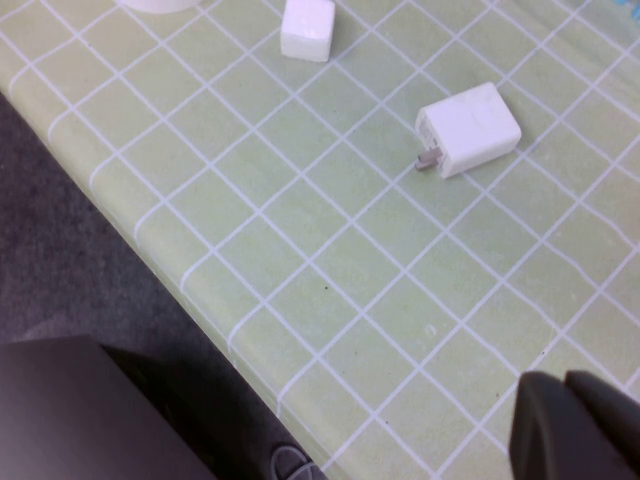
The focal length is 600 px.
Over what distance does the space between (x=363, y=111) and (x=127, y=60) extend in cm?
17.1

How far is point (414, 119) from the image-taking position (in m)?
0.42

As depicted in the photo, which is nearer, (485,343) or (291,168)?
(485,343)

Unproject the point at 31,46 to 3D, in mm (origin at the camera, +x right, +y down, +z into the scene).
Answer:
(-198, -143, 431)

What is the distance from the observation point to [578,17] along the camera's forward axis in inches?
17.88

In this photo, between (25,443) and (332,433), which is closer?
(332,433)

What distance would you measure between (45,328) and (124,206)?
0.74m

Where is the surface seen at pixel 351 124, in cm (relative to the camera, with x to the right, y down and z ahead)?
(2.8, -8.6, 42.0)

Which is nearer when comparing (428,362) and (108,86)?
(428,362)

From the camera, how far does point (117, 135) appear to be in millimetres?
412

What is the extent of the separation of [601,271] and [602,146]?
9.2 centimetres

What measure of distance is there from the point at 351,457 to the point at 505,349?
0.11 metres

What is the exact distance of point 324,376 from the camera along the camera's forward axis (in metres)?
0.36

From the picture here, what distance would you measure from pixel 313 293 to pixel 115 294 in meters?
0.77

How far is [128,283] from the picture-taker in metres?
1.07

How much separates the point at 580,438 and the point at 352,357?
28.3 centimetres

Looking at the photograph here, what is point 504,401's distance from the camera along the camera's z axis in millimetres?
360

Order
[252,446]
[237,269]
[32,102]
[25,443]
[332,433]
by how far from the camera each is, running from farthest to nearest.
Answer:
1. [252,446]
2. [25,443]
3. [32,102]
4. [237,269]
5. [332,433]

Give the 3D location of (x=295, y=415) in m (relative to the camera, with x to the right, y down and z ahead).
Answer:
(-0.010, 0.101, 0.365)

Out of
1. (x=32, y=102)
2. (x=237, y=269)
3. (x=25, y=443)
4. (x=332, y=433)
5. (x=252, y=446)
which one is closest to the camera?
(x=332, y=433)

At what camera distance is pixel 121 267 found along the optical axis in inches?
42.47

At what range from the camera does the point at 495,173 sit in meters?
0.41

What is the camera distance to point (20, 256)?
1079 mm
